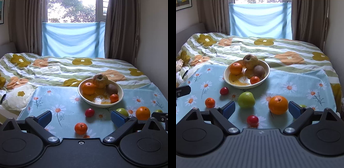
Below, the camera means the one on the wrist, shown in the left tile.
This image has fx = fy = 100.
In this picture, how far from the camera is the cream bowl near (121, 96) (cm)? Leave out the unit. 37.8
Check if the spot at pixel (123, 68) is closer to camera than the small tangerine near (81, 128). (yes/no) no
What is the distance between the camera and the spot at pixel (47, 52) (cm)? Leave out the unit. 162.2
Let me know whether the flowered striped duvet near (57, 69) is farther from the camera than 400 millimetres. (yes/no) yes
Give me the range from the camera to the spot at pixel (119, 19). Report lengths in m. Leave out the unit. 1.178
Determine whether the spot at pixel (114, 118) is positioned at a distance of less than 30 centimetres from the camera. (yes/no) yes
